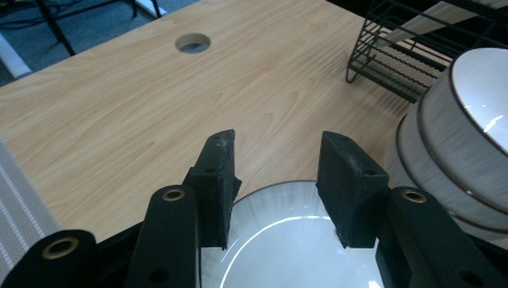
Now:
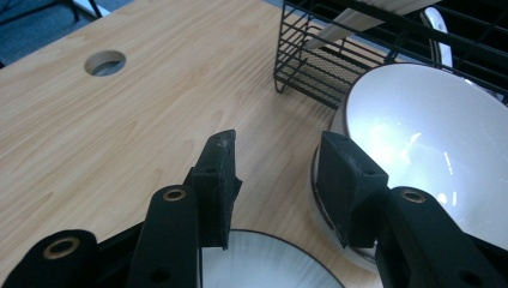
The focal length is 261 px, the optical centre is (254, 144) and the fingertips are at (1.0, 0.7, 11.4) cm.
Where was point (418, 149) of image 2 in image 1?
[499, 131]
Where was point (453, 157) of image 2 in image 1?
out of view
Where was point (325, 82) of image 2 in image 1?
[391, 77]
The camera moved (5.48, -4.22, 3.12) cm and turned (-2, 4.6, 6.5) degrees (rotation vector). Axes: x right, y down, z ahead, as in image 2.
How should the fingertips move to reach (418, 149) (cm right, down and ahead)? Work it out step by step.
In image 1: (499, 131)
Lens distortion: small
Corrected for the turn = (499, 131) rotated by (2, -4.6, -6.5) degrees = (460, 98)
Disparity in y = 98 - 149 = -51 px
Pixels from centre = 98 - 144 = -46 px
Depth = (focal length * move down - pixels from centre * move ahead) / disparity = (261 * (-4.22) - (-46) * 3.12) / (-51) = (-1101.42 - (-143.52)) / (-51) = -957.9 / (-51) = 18.8 cm
Right of the camera: about 12.0 cm
Down from the camera: about 0.3 cm
From the fingertips = (right, down, depth) - fingertips = (12.0, 0.3, 18.8) - (1.0, 0.7, 11.4) = (11.0, -0.4, 7.4) cm
Is that point where the fingertips would close? no
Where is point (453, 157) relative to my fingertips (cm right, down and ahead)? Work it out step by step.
In image 1: out of view, so can't triangulate
Estimated depth: about 17.0 cm
Right of the camera = (x - centre x) * depth / focal length = (453 - 254) * 17.0 / 261 = 13.0 cm
Down from the camera = (y - centre y) * depth / focal length = (157 - 144) * 17.0 / 261 = 0.8 cm
From the fingertips = (right, down, depth) - fingertips = (13.0, 0.8, 17.0) - (1.0, 0.7, 11.4) = (12.0, 0.1, 5.6) cm
Is that point where the fingertips would close? no
